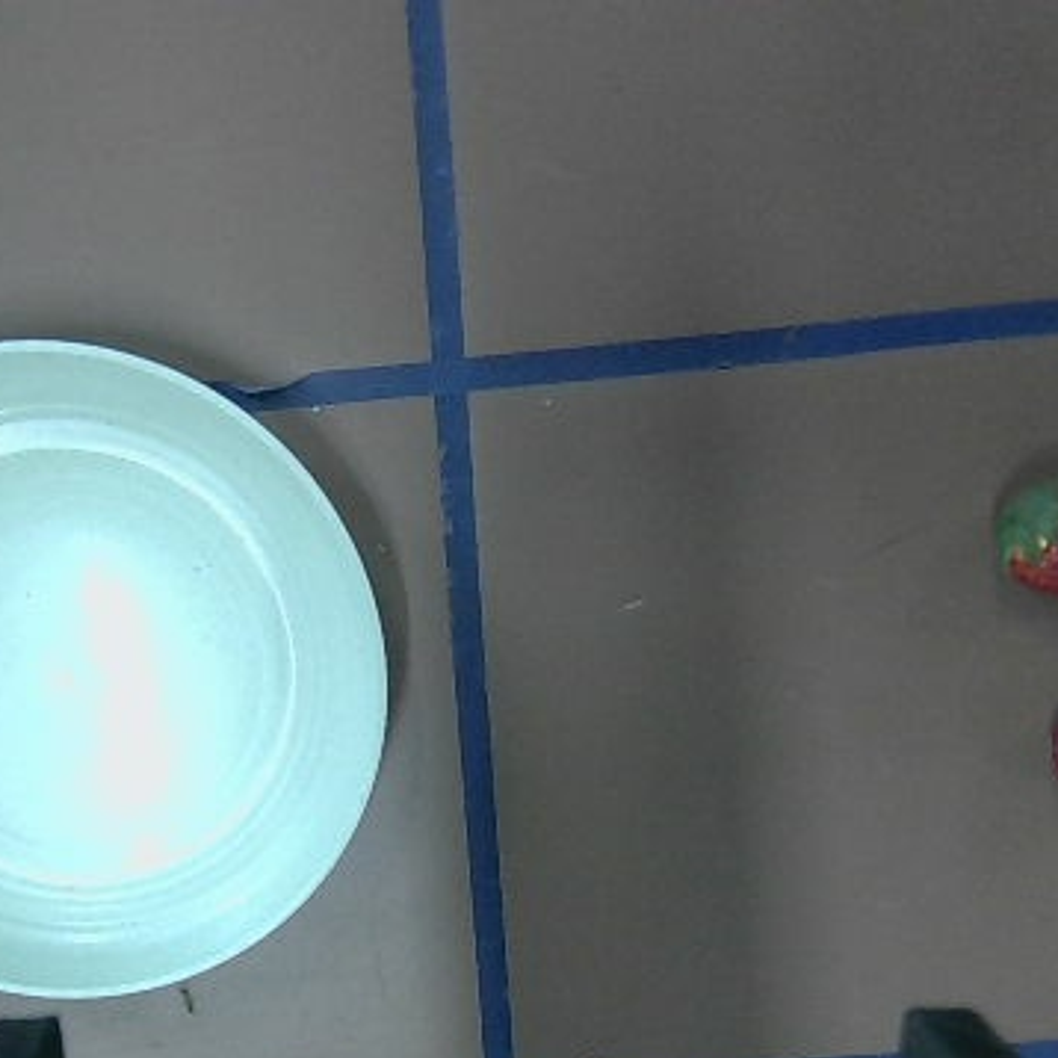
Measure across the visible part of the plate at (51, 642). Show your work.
Real size: about 19.7 cm
Opposite edges: (25, 341), (80, 995)
Size in the image = sqrt((80 - 25)^2 + (995 - 341)^2) = 656 px
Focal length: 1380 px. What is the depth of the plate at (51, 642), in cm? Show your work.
Depth = focal length * real size / size in the image = 1380 * 19.7 / 656 = 41.4 cm
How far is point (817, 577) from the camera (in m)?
0.419
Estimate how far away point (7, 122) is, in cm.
39.0
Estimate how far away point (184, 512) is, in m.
0.411
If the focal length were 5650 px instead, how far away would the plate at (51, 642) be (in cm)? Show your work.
Depth = focal length * real size / size in the image = 5650 * 19.7 / 656 = 169.7 cm
